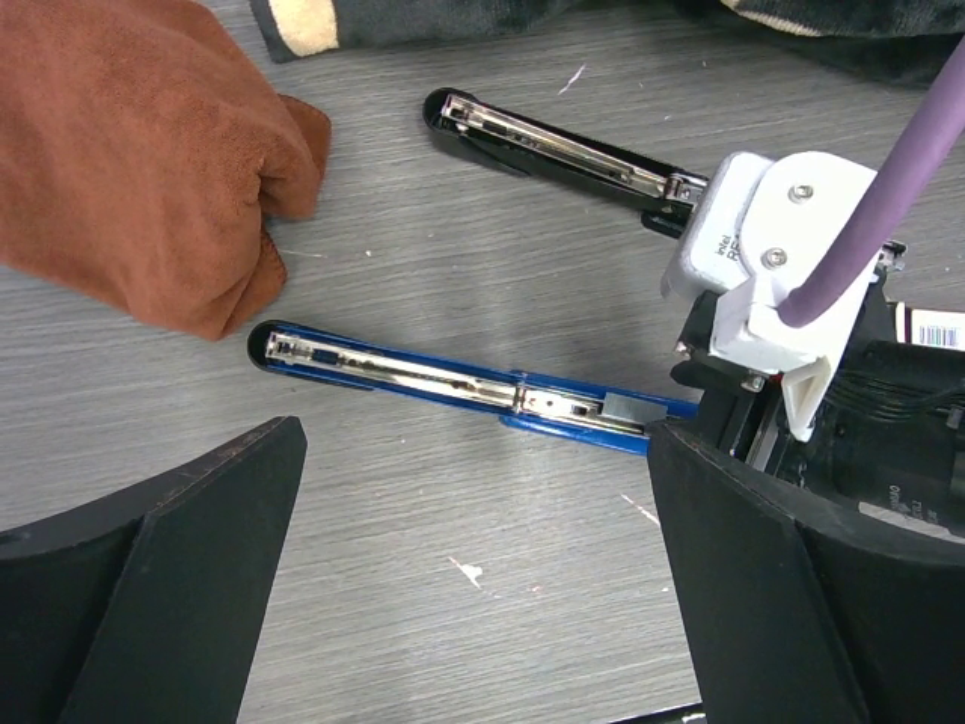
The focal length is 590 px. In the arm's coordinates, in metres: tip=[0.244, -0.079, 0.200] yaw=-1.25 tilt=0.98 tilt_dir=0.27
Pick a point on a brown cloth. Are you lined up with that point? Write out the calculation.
Brown cloth: at (153, 150)
Spot straight below the gripper: (448, 424)
Error right in the image: about -0.129 m
Error up in the image: about 0.112 m
Image right, in the arm's axes = (cos(yaw), sin(yaw)) = (cos(-1.25), sin(-1.25)) = (0.315, -0.949)
Image up, in the arm's axes = (-sin(yaw), cos(yaw)) = (0.949, 0.315)
Move = error right * image right + error up * image up = -0.129 * (0.315, -0.949) + 0.112 * (0.949, 0.315) = (0.066, 0.158) m
Goal = tip + move = (0.244, -0.079) + (0.066, 0.158) = (0.310, 0.079) m
Distance to move = sqrt(0.066^2 + 0.158^2) = 0.171 m
Lined up (within 0.02 m)? 0.171 >= 0.02, so no
